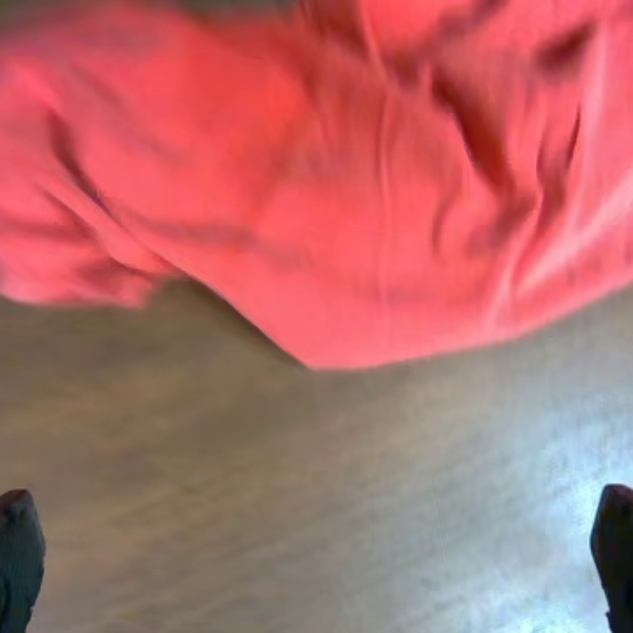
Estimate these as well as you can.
(1) Compute the distance from the fingertips to the red cloth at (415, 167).
Solution: 8.7 in
